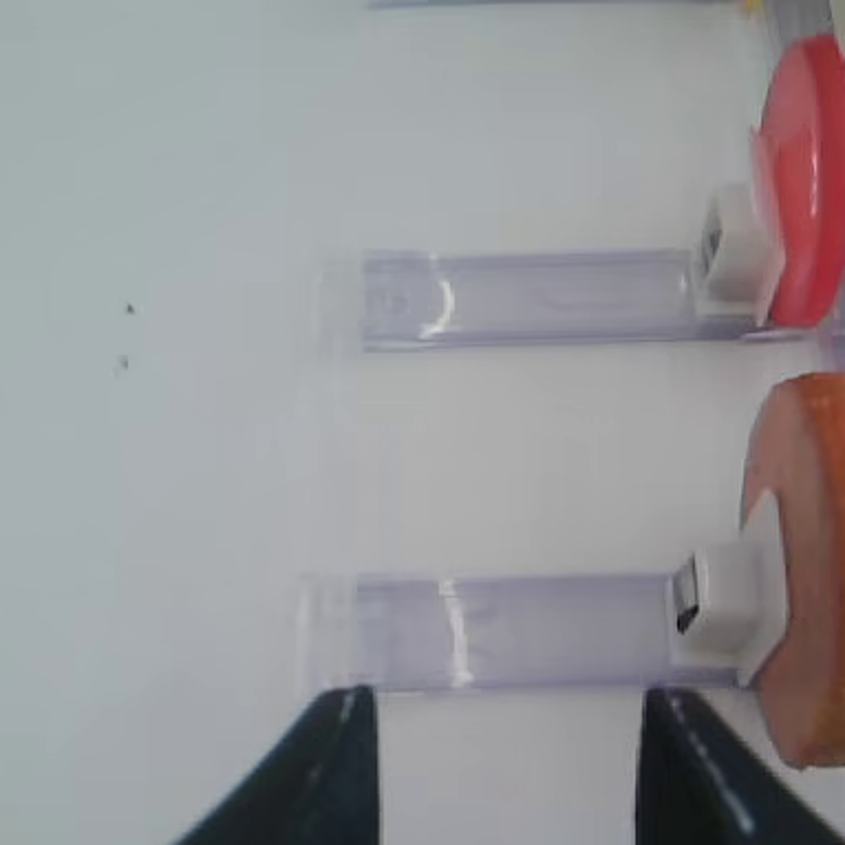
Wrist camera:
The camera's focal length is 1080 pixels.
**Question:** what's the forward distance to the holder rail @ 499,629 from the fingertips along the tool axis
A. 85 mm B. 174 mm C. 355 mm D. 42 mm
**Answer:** B.

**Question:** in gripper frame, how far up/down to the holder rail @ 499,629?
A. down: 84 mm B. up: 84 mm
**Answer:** A.

